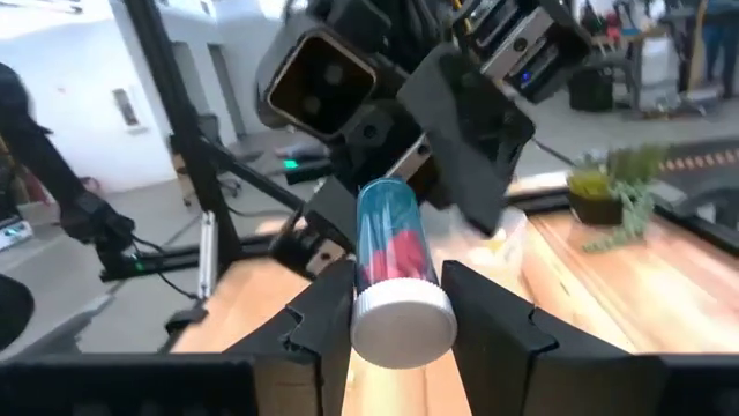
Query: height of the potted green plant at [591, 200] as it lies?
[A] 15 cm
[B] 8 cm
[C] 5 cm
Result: B
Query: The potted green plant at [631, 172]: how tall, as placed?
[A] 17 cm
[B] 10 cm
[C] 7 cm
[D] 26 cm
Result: B
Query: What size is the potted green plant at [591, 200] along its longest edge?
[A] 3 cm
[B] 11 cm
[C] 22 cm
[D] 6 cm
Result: B
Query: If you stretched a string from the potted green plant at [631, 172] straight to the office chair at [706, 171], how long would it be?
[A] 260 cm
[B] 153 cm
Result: A
